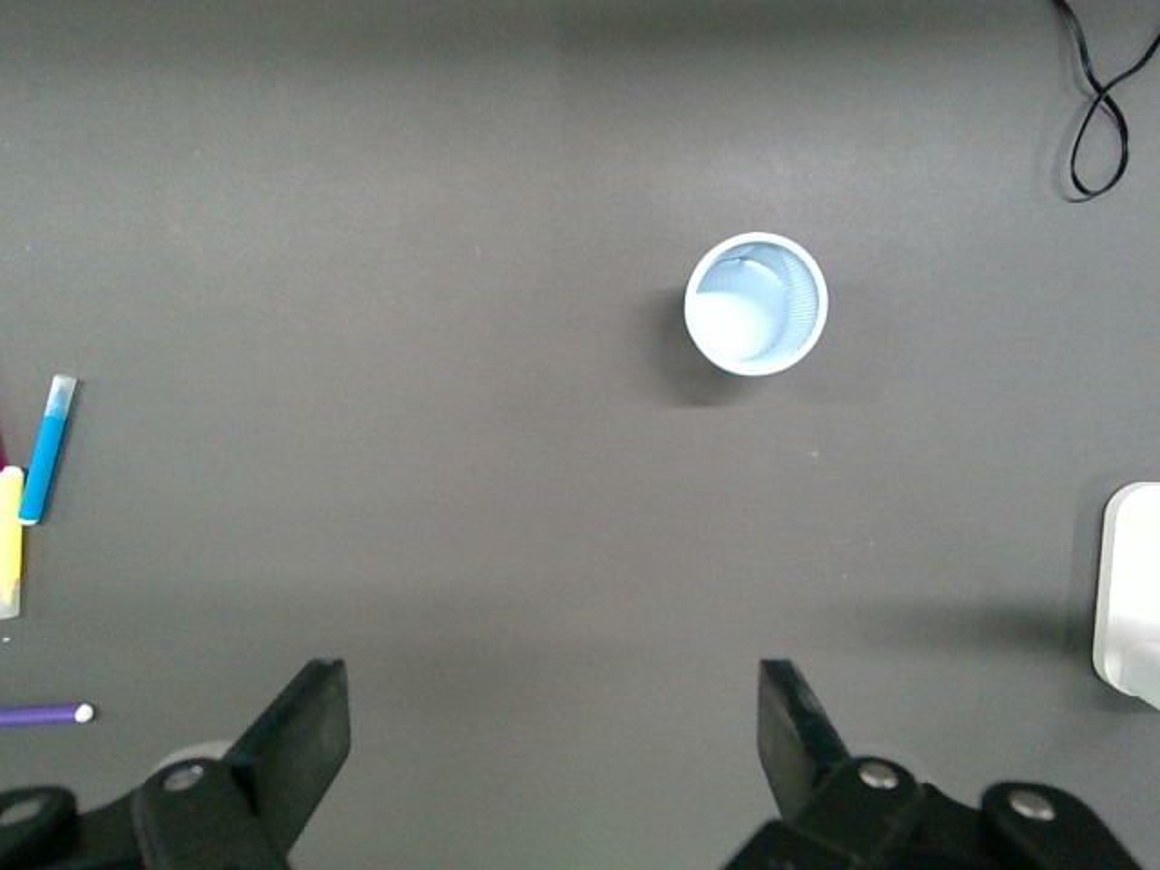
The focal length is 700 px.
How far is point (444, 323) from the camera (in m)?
0.559
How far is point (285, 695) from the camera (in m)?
0.132
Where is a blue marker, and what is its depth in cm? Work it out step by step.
Position in the image: (38, 481)
Opposite edges: (27, 525), (65, 378)
Size in the image = √((65 − 27)² + (525 − 378)²) = 152 px
Physical size ≈ 13.0 cm
Depth = focal length × physical size ÷ size in the image = 700 × 13.0 ÷ 152 = 59.9 cm
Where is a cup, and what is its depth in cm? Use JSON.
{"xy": [754, 298], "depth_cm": 53.2}
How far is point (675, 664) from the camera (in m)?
0.580
